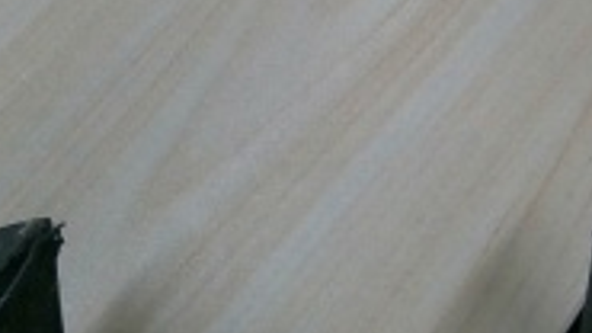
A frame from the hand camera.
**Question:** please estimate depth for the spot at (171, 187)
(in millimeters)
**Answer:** 118 millimeters.

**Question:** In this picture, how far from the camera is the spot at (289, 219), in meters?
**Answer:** 0.116 meters.

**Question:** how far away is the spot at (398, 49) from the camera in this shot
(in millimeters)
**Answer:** 128 millimeters.

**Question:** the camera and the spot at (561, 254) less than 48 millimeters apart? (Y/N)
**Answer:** N.

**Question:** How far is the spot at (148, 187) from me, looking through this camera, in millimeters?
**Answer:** 118 millimeters.

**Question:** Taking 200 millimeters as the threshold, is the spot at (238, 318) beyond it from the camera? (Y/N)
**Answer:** N.

